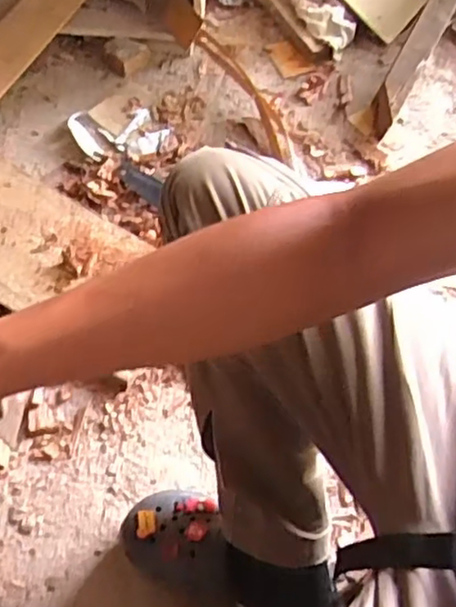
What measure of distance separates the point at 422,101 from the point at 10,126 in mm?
730

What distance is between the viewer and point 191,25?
1.166 meters

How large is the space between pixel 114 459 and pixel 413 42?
2.867 feet

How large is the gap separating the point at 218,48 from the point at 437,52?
413 mm

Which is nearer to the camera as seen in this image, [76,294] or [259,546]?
[76,294]

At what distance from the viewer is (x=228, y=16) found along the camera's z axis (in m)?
1.239

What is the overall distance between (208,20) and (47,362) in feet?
3.368

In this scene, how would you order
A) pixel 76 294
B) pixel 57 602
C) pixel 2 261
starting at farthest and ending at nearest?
pixel 2 261 > pixel 57 602 > pixel 76 294

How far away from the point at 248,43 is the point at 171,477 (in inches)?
31.79

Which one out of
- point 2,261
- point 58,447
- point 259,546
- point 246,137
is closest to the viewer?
point 259,546

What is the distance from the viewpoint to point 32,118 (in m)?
1.092

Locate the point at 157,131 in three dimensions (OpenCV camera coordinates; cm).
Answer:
(-11.9, -29.3, 108.5)

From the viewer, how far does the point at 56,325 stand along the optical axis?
0.373 metres

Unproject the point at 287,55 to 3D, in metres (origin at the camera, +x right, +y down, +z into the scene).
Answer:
(0.112, -0.466, 1.184)

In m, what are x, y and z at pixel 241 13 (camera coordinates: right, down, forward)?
(0.027, -0.565, 1.230)

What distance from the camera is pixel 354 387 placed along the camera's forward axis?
521 millimetres

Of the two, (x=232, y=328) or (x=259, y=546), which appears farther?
(x=259, y=546)

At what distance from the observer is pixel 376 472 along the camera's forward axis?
49.3 cm

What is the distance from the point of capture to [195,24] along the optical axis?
45.78 inches

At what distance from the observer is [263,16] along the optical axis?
1.222m

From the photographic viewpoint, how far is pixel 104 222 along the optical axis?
952 millimetres

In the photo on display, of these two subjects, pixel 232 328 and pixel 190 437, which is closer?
pixel 232 328

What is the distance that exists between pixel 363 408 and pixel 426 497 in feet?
0.283
